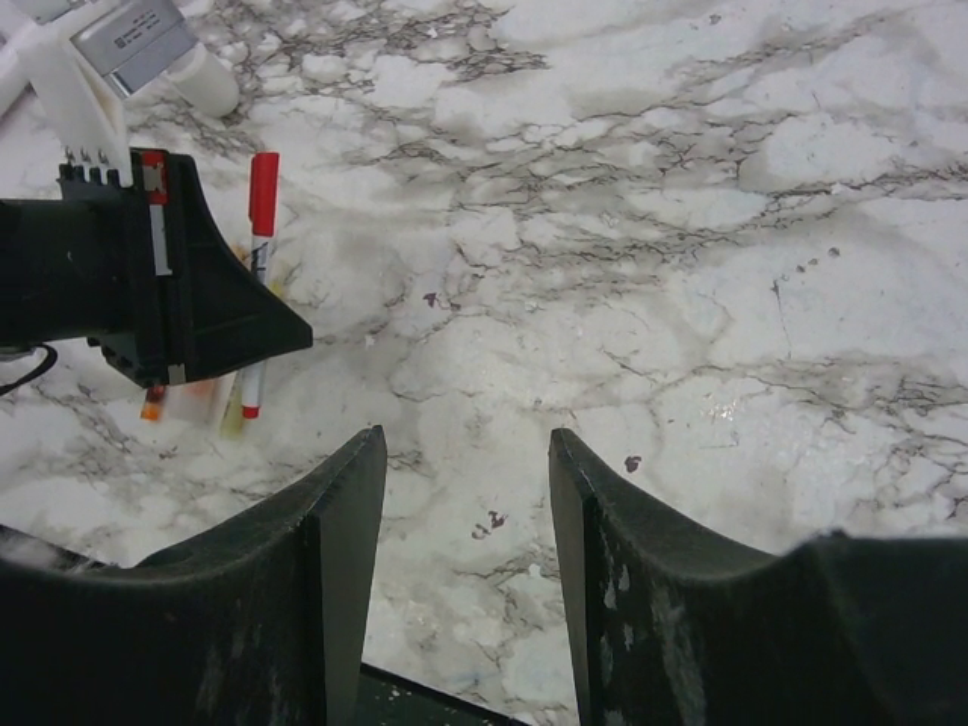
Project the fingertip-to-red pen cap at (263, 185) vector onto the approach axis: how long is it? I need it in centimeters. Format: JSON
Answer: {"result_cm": 18.0}
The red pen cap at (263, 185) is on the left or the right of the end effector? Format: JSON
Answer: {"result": "left"}
